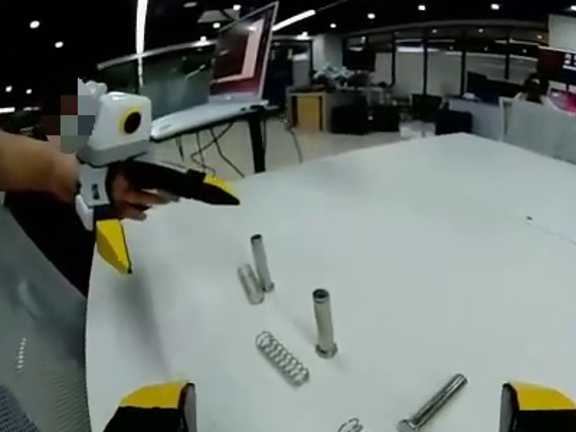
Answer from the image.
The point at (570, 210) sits 38 cm from the camera.
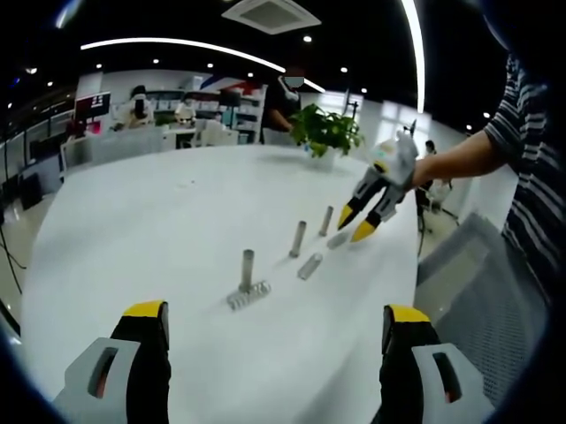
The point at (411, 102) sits 304 cm from the camera.
